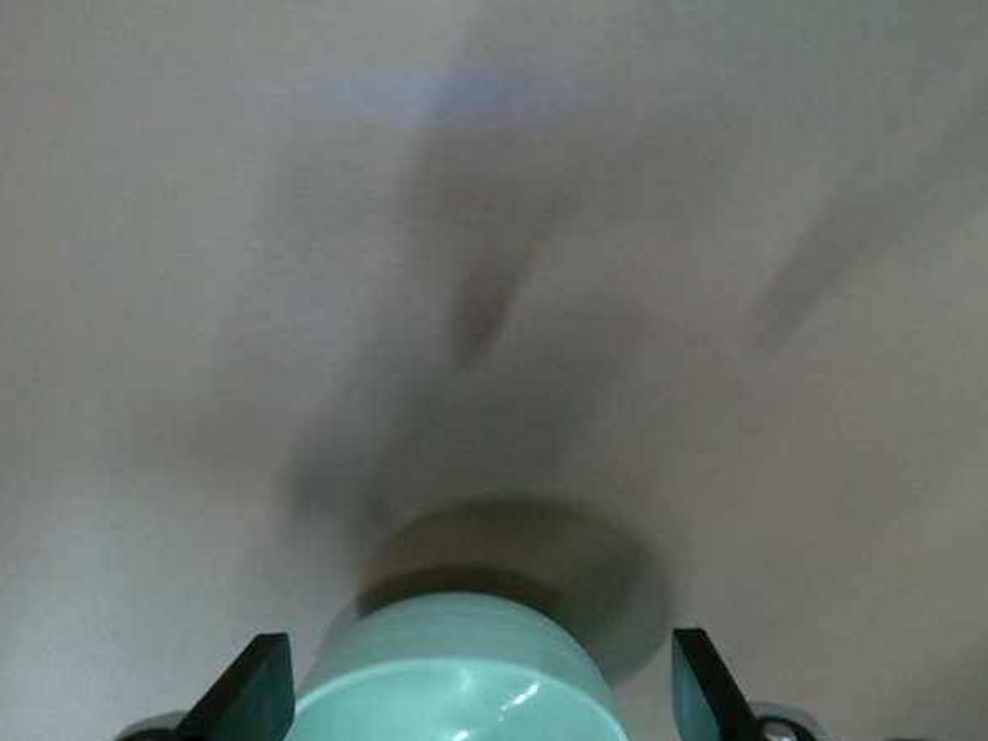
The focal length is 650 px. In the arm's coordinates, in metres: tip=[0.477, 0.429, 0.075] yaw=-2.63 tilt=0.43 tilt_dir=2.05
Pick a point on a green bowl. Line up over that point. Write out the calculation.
Green bowl: at (449, 710)
Spot straight below the gripper: (498, 455)
Error right in the picture ≈ -0.024 m
Error up in the picture ≈ -0.121 m
Picture right, in the arm's axes = (cos(yaw), sin(yaw)) = (cos(-2.63), sin(-2.63)) = (-0.872, -0.490)
Picture up, in the arm's axes = (-sin(yaw), cos(yaw)) = (0.490, -0.872)
Move = error right * picture right + error up * picture up = -0.024 * (-0.872, -0.490) + (-0.121) * (0.490, -0.872) = (-0.038, 0.117) m
Target = tip + move = (0.477, 0.429) + (-0.038, 0.117) = (0.439, 0.546) m
Distance to move = sqrt((-0.038)^2 + 0.117^2) = 0.123 m
Lined up before the move (within 0.02 m)? 0.123 >= 0.02, so no
